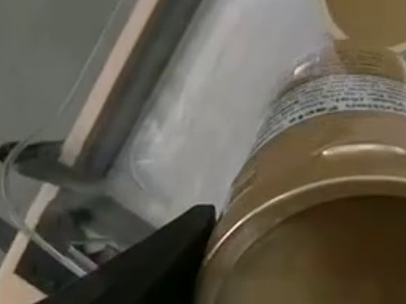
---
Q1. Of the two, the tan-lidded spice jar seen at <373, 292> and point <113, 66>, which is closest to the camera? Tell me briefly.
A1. The tan-lidded spice jar seen at <373, 292>.

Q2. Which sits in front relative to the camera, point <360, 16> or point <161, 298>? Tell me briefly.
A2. Point <161, 298>, it seems.

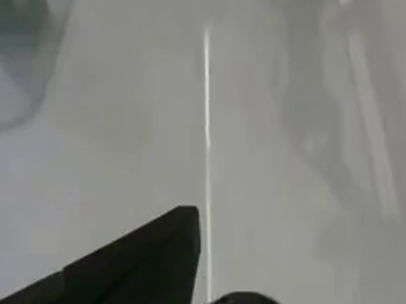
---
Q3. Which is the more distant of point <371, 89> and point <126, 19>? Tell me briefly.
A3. point <126, 19>

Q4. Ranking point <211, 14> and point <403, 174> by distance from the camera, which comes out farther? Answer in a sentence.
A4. Point <211, 14> is the more distant one.

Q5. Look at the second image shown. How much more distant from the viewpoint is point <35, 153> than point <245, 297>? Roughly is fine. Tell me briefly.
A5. 0.18 meters.

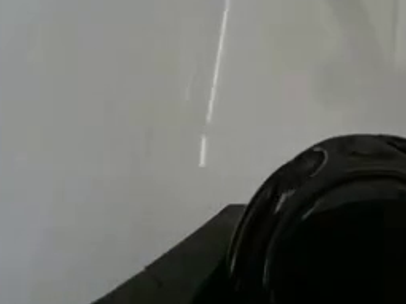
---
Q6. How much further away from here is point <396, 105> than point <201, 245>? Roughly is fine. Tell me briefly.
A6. Around 0.19 meters, I think.

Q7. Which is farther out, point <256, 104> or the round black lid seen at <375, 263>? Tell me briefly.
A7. Farther: point <256, 104>

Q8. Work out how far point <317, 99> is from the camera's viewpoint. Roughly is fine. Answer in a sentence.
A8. That's 0.28 meters.

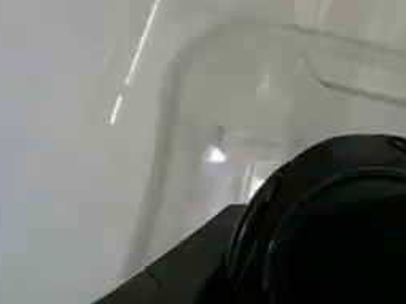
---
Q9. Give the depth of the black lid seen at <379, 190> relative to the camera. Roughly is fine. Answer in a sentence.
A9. The camera is 0.08 meters from the black lid seen at <379, 190>.

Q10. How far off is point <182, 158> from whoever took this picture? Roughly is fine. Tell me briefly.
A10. About 0.29 meters.

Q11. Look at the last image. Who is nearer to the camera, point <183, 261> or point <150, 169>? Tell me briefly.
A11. Should be point <183, 261>.

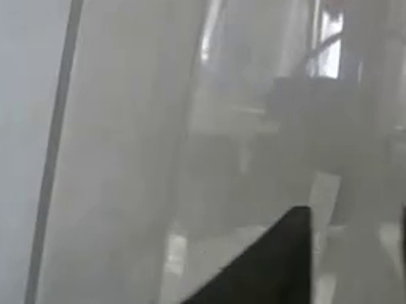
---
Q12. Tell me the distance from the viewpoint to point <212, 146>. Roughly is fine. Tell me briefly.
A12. Approximately 0.20 meters.

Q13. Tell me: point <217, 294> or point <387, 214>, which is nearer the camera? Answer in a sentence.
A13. Point <217, 294> is closest.

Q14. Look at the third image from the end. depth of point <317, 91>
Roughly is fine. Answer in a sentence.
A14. The camera is 0.29 meters from point <317, 91>.

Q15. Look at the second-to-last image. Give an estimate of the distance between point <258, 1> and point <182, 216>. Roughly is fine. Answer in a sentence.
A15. They're about 0.14 meters apart.

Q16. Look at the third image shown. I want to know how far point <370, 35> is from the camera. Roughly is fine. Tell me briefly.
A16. About 0.29 meters from the camera.

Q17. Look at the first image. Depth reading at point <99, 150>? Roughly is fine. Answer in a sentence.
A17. Its depth is about 0.39 meters.

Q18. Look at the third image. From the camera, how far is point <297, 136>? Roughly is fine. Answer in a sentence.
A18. I'd estimate 0.28 meters.

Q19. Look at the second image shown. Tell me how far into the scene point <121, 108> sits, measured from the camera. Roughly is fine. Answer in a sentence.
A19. I'd estimate 0.39 meters.

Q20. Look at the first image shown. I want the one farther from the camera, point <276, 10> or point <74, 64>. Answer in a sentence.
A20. That's point <74, 64>.

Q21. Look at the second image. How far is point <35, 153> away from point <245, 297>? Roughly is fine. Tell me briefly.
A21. Estimated: 0.23 meters.

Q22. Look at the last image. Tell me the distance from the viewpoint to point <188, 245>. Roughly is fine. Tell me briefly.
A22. 0.20 meters from the camera.

